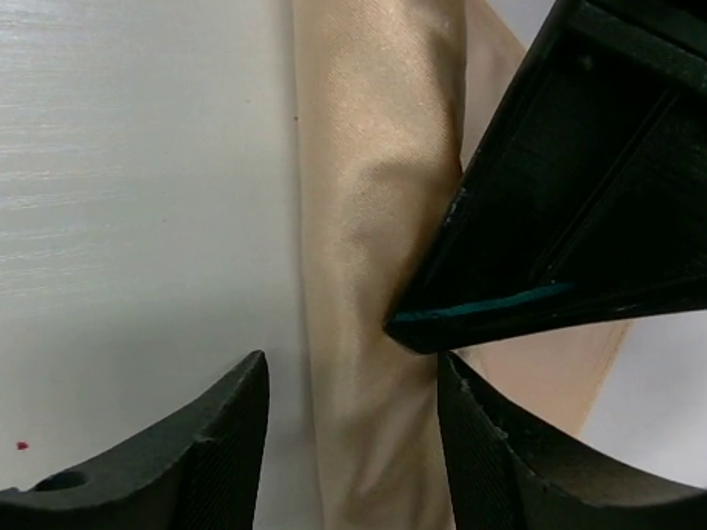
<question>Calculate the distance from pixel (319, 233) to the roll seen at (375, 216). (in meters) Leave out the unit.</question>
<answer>0.014</answer>
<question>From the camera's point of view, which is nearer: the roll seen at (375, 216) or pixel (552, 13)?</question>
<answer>pixel (552, 13)</answer>
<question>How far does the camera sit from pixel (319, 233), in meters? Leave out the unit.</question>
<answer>0.141</answer>
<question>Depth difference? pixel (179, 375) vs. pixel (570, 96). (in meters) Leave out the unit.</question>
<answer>0.034</answer>
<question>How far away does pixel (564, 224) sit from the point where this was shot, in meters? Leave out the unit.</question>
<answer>0.119</answer>
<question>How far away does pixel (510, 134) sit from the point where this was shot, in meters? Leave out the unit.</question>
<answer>0.115</answer>
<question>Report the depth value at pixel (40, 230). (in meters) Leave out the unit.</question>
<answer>0.124</answer>
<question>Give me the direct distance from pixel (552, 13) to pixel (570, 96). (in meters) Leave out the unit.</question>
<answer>0.015</answer>
